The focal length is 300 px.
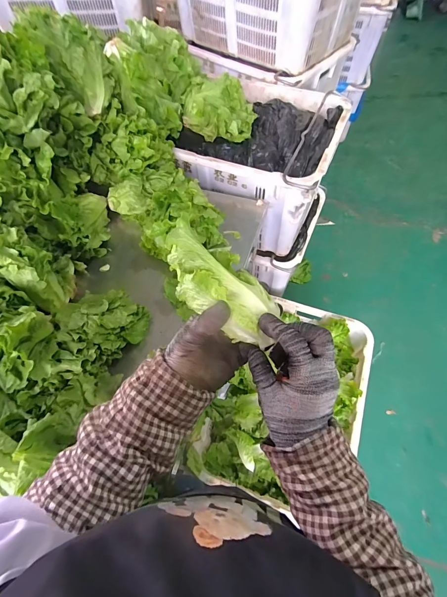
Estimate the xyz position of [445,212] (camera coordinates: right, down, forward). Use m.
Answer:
(1.317, -0.513, 1.786)

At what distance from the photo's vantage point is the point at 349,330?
1.107 metres

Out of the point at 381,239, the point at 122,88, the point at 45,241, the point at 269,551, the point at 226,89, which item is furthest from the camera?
the point at 381,239

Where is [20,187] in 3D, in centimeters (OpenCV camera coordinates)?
(-42.1, -23.0, 62.2)

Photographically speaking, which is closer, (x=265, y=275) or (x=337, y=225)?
(x=265, y=275)

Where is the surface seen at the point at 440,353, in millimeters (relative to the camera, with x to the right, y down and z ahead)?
(1005, 255, 1393)

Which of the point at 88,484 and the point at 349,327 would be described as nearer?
the point at 88,484

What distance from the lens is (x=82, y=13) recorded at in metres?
1.275

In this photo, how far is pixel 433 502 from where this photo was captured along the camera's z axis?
3.872 feet

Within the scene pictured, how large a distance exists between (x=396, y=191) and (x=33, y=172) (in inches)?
76.94

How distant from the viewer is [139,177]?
765 millimetres

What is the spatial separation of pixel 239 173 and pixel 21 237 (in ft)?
1.839

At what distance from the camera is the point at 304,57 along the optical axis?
3.525 feet

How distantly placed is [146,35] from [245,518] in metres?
1.201

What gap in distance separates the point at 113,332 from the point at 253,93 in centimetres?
102.9

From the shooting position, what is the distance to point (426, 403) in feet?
4.299

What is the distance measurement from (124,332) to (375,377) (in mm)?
1273

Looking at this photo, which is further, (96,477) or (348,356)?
(348,356)

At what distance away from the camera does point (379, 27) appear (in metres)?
1.569

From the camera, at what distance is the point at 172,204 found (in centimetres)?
71.2

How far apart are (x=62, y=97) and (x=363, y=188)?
74.11 inches

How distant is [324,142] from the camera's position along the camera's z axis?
0.902 m

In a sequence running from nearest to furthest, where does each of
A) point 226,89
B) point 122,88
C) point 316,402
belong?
point 316,402
point 122,88
point 226,89
